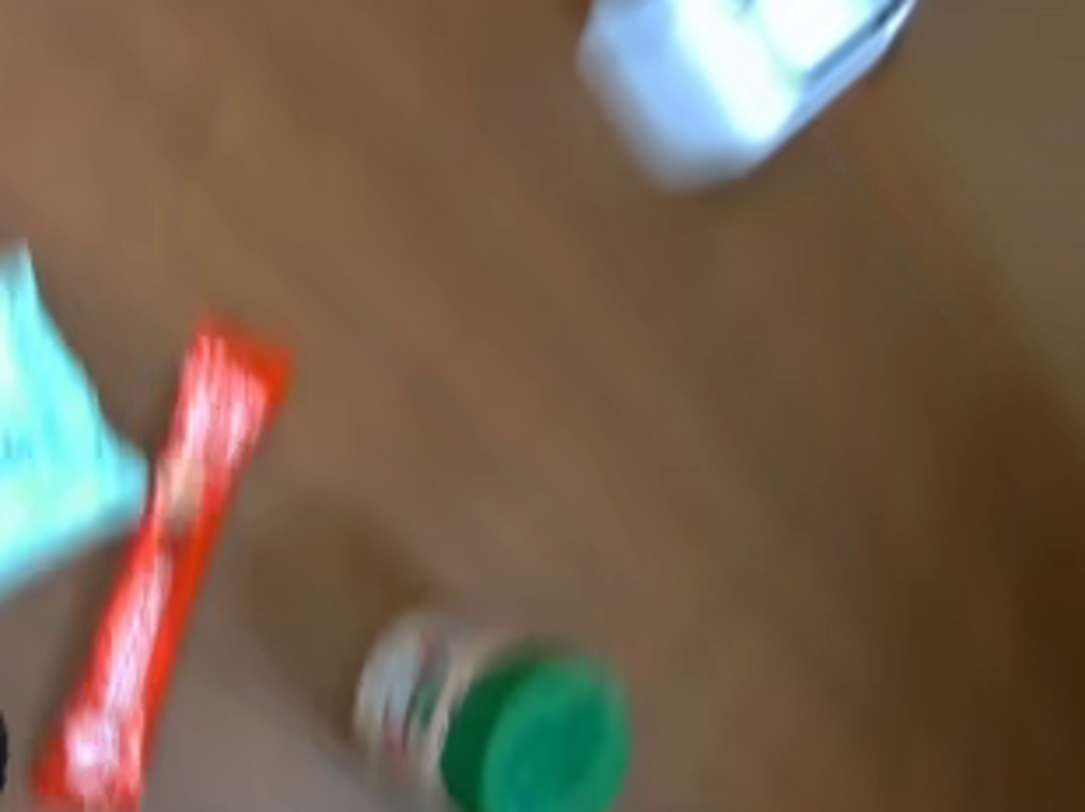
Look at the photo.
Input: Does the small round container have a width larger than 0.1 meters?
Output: no
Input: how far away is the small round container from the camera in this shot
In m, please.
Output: 0.363 meters
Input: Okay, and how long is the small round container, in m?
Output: 0.103 meters
